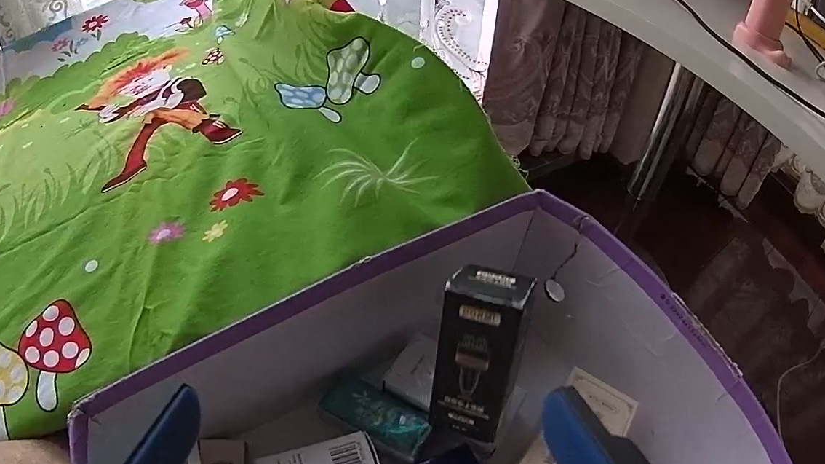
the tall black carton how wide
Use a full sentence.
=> Side to side, the width of the tall black carton is about 42 millimeters.
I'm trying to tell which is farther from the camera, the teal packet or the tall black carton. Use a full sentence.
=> Of the teal packet and the tall black carton, the one sitting further away is the teal packet.
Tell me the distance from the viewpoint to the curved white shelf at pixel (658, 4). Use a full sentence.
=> The camera sees the curved white shelf at a depth of 302 millimeters.
